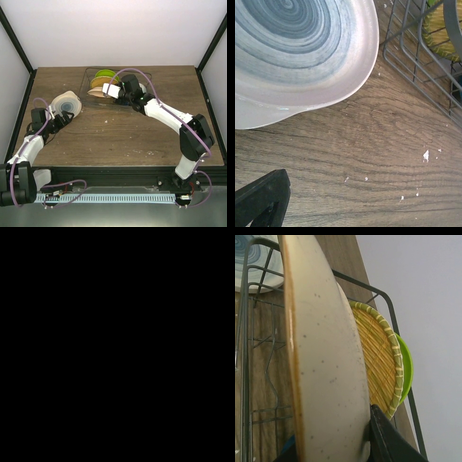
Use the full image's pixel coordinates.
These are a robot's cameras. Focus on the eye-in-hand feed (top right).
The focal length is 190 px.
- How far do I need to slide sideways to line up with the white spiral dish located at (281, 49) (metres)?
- 0.078 m to the left
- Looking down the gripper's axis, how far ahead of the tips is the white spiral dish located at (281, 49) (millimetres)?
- 89 mm
